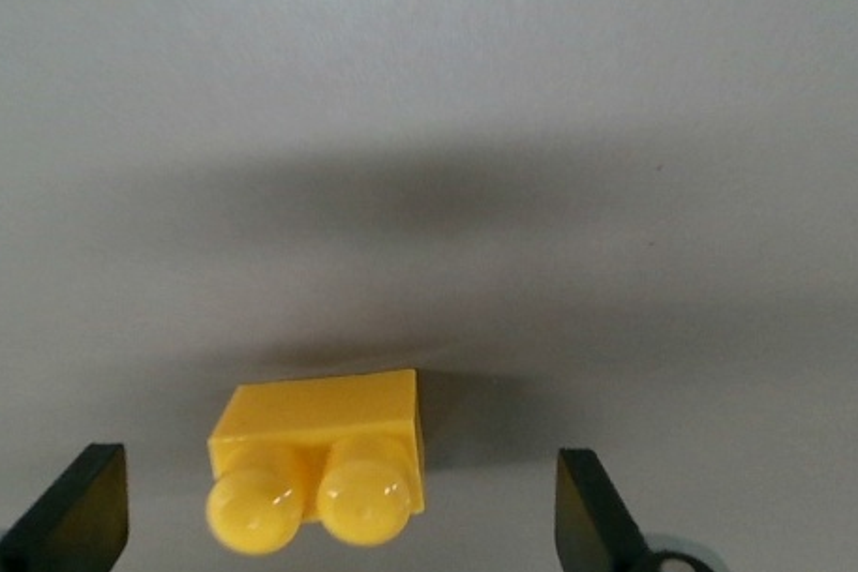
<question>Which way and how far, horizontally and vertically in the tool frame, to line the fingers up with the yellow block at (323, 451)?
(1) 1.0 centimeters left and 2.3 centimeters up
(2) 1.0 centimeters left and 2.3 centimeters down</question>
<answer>(2)</answer>
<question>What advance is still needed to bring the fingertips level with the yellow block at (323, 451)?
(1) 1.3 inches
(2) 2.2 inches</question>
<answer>(2)</answer>
